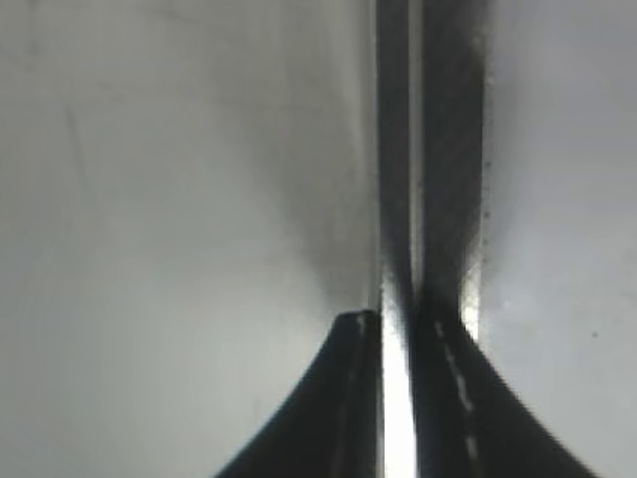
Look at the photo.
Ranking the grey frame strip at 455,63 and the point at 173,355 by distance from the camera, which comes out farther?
the point at 173,355

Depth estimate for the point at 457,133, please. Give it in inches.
4.4 in

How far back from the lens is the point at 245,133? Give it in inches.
4.5 in

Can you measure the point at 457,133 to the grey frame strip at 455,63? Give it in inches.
0.4 in

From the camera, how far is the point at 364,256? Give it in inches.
4.9 in

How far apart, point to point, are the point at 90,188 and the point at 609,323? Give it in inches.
3.5 in

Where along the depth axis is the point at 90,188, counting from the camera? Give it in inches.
4.7 in

